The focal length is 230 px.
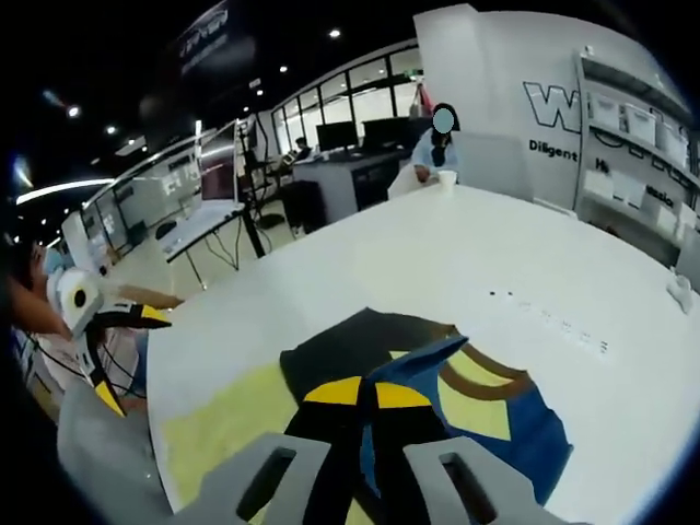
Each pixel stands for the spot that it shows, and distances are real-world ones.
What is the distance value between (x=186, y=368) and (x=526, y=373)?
498 millimetres

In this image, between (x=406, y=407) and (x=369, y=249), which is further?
(x=369, y=249)

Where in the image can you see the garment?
(438,388)

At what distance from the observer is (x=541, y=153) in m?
1.507

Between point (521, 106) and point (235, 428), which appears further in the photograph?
point (521, 106)

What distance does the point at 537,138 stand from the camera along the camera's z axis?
1.461 metres

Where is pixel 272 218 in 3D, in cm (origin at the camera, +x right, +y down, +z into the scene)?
(-126.5, -78.0, 302.7)

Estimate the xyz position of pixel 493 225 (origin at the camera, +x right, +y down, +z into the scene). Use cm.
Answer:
(34.9, -12.7, 53.7)

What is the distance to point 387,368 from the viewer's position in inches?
4.78

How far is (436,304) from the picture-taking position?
1.122ft

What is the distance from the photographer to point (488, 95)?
153.8 cm

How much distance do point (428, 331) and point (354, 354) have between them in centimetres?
10.1

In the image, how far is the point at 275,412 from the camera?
22.2 cm

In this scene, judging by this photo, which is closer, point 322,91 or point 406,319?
point 406,319

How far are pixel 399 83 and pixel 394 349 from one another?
385.8 cm

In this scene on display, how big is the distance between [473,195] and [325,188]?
6.052 ft

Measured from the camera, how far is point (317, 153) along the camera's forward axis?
8.136 ft

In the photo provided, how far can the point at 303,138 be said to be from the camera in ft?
14.095
